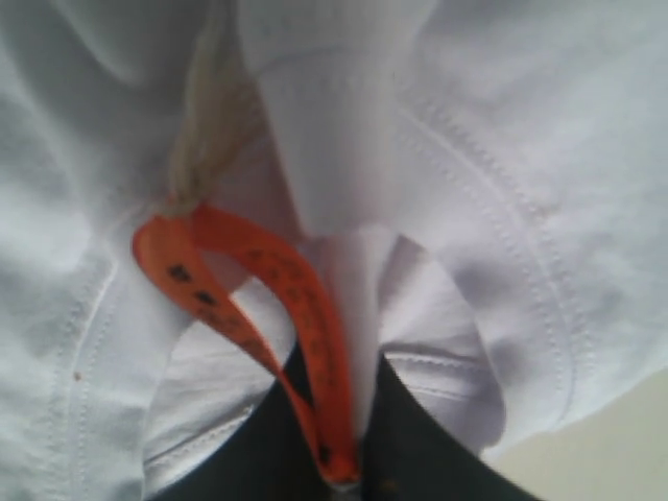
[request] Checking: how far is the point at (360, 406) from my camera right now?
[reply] Depth: 8.5 cm.
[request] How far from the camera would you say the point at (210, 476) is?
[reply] Maybe 6.5 cm.
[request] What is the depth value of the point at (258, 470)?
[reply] It's about 6.7 cm away.
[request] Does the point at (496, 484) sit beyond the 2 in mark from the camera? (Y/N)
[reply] Y
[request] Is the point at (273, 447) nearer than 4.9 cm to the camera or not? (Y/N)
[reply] N
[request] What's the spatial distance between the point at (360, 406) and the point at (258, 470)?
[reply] Estimated: 2.3 cm.
